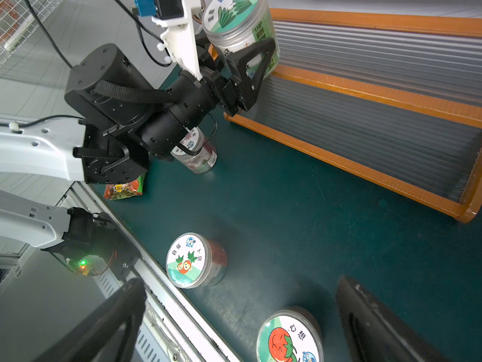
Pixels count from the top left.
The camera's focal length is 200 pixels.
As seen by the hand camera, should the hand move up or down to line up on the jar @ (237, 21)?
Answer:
up
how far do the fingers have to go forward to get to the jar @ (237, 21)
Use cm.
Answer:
25.5 cm
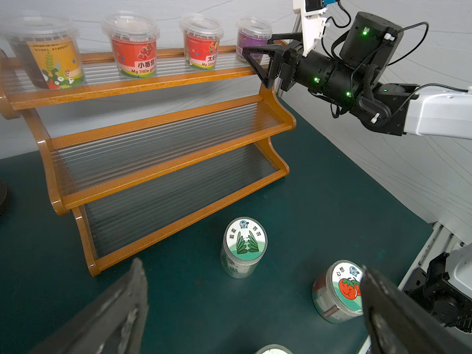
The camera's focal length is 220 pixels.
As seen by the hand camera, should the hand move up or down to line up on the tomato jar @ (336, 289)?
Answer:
down
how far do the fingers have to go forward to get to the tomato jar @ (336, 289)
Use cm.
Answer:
18.0 cm
